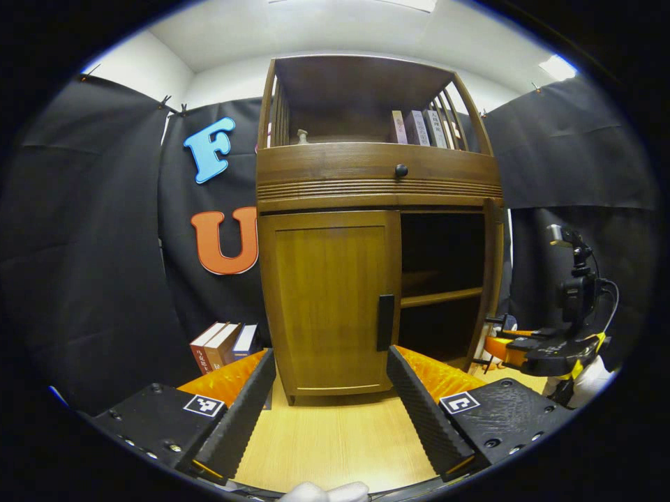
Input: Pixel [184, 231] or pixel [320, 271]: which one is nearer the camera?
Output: Pixel [320, 271].
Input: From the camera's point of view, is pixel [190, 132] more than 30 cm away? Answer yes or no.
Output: Yes.
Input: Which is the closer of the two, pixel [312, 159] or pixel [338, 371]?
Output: Pixel [312, 159].
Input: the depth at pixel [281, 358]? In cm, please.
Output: Around 43.5 cm.
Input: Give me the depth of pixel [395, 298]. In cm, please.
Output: Around 42.4 cm.
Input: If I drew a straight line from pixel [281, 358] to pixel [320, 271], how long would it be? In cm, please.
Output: Around 24.8 cm.
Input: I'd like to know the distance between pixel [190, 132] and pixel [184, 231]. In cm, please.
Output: Around 55.5 cm.
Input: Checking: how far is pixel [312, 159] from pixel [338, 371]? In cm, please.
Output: Around 52.0 cm.
